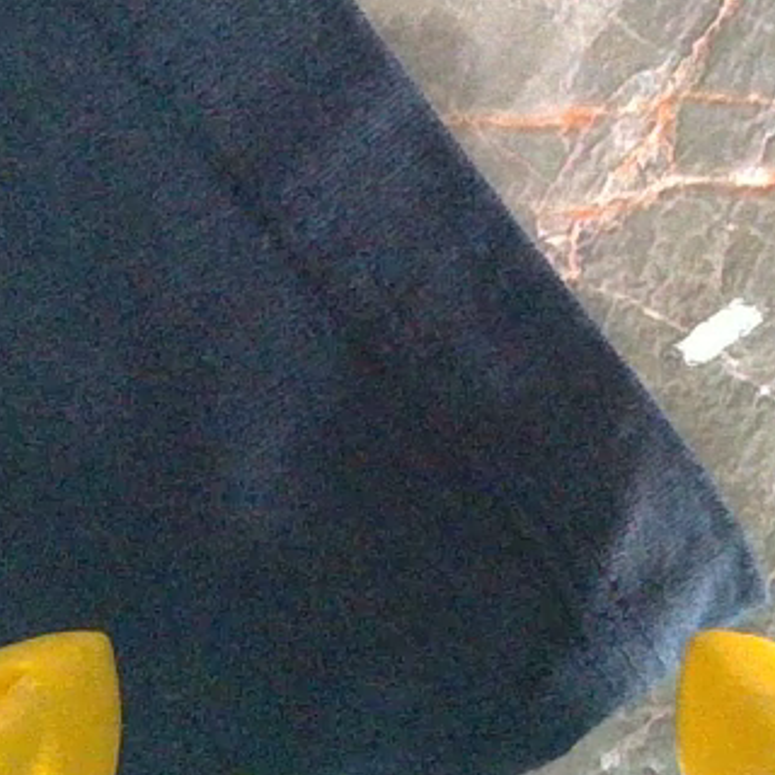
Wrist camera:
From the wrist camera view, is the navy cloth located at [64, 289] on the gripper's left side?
Yep.
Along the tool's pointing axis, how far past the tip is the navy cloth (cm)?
3.1 cm.
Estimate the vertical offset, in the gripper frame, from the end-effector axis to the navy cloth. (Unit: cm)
2.8 cm up.
